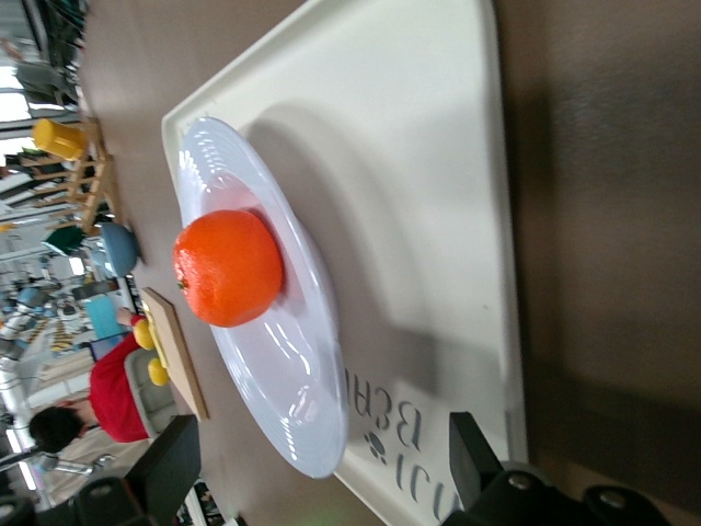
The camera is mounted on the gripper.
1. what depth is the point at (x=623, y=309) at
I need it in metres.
Maybe 0.112 m.
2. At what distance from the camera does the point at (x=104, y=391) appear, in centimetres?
About 179.5 cm.
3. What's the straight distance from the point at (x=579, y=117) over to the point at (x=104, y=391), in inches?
It's about 83.0 in.
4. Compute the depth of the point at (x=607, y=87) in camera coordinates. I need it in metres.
Its depth is about 0.101 m.
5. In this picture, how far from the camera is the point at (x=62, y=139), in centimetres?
The point at (x=62, y=139) sits about 88.7 cm away.
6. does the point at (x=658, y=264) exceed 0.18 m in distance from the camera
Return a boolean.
false
